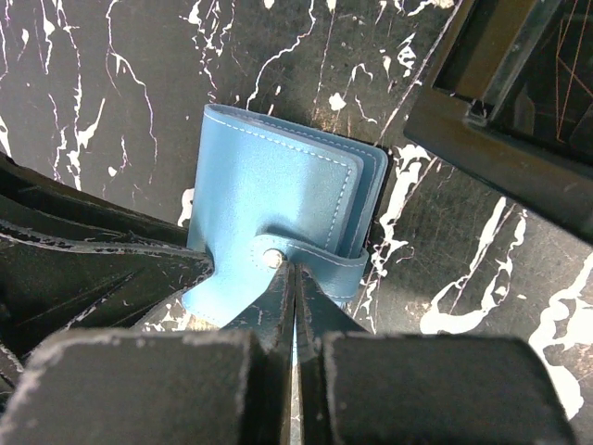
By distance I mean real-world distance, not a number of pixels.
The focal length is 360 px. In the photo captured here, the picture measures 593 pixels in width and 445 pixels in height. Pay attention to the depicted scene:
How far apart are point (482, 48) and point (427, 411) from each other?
9.2cm

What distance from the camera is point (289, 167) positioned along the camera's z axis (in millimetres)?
140

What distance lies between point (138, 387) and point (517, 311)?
14.6 cm

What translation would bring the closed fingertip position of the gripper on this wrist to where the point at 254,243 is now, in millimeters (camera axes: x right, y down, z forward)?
(-18, -12, 5)

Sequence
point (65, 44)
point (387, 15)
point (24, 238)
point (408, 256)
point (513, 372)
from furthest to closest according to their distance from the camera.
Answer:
point (65, 44) > point (408, 256) > point (387, 15) > point (24, 238) > point (513, 372)

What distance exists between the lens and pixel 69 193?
142 mm

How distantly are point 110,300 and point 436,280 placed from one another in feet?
0.43

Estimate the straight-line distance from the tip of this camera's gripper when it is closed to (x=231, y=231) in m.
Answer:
0.04

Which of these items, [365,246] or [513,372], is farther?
[365,246]

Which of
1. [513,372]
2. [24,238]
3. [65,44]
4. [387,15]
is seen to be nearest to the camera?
[513,372]

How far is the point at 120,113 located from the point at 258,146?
9.6 cm

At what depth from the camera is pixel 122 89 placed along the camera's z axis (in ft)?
0.61

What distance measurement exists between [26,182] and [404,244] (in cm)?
14.4

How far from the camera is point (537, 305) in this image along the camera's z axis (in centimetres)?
13.5

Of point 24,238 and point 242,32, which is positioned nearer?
point 24,238

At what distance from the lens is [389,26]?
12.9 cm

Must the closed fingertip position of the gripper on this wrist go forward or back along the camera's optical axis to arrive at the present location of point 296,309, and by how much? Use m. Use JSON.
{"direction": "back", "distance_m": 0.053}

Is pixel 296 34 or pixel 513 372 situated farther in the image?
pixel 296 34

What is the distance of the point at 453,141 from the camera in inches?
3.48

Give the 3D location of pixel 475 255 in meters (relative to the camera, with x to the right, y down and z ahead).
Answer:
(0.068, 0.011, 0.139)

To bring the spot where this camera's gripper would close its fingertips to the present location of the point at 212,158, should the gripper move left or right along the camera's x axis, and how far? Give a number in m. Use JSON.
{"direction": "left", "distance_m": 0.035}

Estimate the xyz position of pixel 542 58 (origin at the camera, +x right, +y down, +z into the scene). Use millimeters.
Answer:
(74, -51, 110)

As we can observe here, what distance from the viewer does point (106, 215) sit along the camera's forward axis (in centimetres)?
15.0

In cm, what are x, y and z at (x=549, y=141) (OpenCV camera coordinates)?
(7.9, -2.7, 11.4)

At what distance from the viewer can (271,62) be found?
0.494 ft

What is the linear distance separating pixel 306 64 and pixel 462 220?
87 mm

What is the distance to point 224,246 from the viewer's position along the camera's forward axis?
16.4cm
